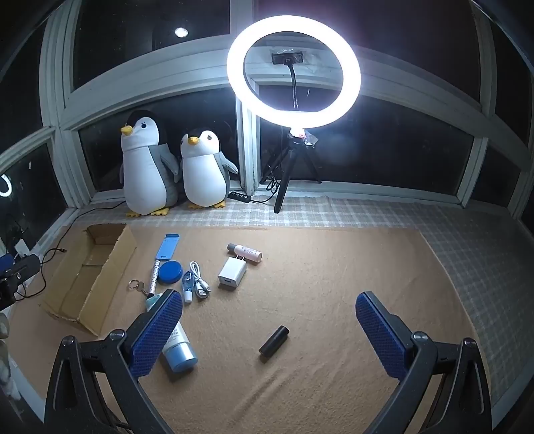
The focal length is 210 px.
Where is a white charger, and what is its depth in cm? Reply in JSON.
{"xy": [234, 268], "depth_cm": 34.9}
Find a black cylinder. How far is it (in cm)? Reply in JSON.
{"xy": [279, 336], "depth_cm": 26.1}
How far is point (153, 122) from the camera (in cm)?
41.9
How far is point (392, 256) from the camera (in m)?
0.392
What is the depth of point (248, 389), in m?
0.212
